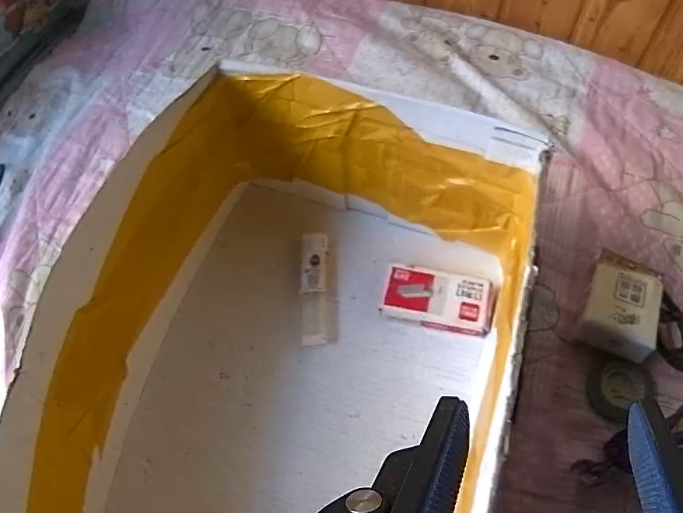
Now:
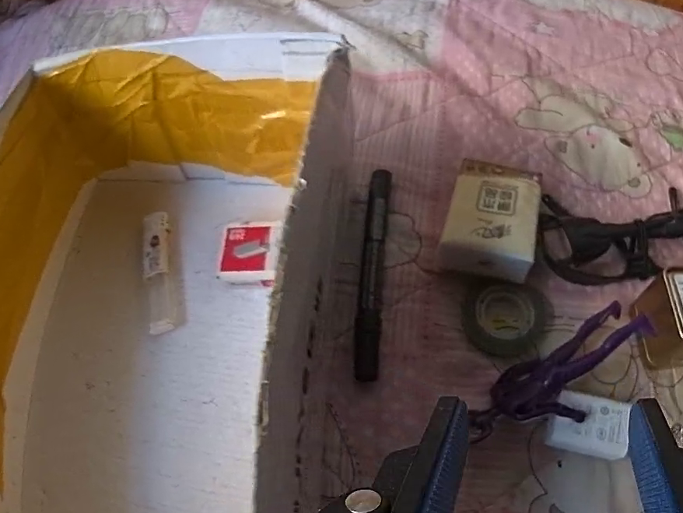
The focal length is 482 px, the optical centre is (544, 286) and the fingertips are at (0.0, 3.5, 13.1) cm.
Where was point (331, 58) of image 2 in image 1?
[542, 158]
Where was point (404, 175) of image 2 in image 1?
[548, 252]
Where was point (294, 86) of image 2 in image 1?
[491, 164]
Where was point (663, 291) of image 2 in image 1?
out of view
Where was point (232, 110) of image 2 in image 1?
[421, 166]
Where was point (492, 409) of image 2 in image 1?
[606, 461]
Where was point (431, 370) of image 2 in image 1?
[556, 422]
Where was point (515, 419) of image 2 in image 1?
[620, 471]
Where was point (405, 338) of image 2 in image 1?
[540, 393]
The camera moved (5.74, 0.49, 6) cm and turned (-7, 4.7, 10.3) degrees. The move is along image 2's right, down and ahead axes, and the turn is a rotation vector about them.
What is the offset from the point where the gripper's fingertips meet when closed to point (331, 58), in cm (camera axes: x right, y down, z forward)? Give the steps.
Same point in image 1: (542, 158)
Lens distortion: too large to triangulate
Estimated depth ≈ 17.7 cm
Right of the camera ≈ -9.2 cm
Down from the camera ≈ -9.8 cm
From the fingertips = (right, down, depth) - fingertips = (-9.2, -9.8, 17.7) - (0.0, 3.5, 13.1) = (-9.2, -13.3, 4.6) cm
Is that point where the fingertips would close? no
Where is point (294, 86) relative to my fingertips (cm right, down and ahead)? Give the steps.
Same point in image 1: (491, 164)
Lens distortion: too large to triangulate
Estimated depth ≈ 20.3 cm
Right of the camera ≈ -12.5 cm
Down from the camera ≈ -10.0 cm
From the fingertips = (right, down, depth) - fingertips = (-12.5, -10.0, 20.3) - (0.0, 3.5, 13.1) = (-12.5, -13.5, 7.2) cm
Is that point where the fingertips would close? no
